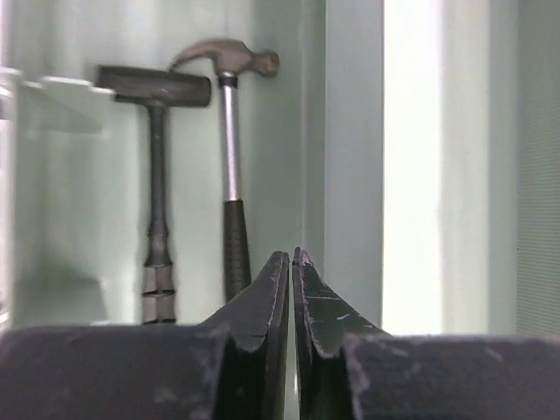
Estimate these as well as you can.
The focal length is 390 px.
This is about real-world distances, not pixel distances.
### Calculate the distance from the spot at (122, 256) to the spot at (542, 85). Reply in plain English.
Straight-line distance, the spot at (122, 256) to the spot at (542, 85): 29.6 cm.

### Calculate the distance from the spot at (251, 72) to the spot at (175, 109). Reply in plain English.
Straight-line distance, the spot at (251, 72) to the spot at (175, 109): 6.7 cm.

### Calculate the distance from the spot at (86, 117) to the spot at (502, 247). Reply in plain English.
Straight-line distance, the spot at (86, 117) to the spot at (502, 247): 26.6 cm.

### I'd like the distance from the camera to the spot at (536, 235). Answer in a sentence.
Judging by eye, the spot at (536, 235) is 24.1 cm from the camera.

